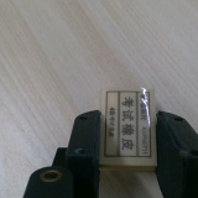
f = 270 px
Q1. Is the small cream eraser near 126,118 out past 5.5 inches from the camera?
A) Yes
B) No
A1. B) No

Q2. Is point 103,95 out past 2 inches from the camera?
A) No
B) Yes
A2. B) Yes

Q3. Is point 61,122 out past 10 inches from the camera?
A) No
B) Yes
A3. A) No

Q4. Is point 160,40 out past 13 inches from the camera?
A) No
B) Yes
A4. A) No

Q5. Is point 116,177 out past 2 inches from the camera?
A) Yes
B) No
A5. A) Yes

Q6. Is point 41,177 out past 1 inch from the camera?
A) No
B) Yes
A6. B) Yes

